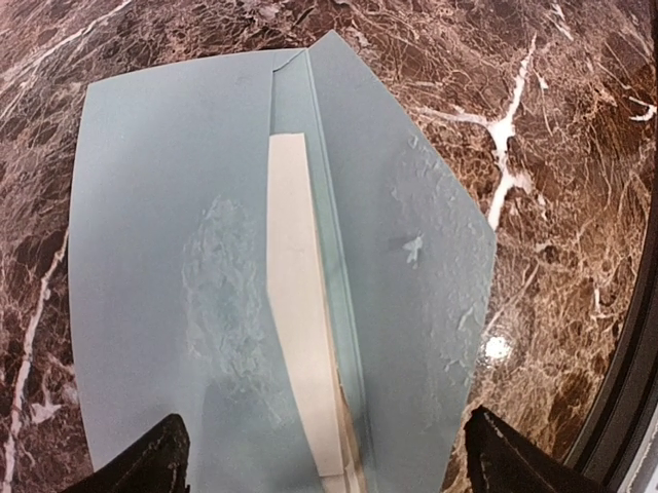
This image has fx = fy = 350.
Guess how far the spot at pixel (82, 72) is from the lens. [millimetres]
141 mm
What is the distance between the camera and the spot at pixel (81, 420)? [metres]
0.107 m
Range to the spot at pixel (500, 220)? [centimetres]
13.7 cm
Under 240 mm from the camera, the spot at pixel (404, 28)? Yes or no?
Yes
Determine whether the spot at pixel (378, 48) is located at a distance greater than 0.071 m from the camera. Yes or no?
Yes
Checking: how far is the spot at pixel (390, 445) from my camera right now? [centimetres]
11.0 cm
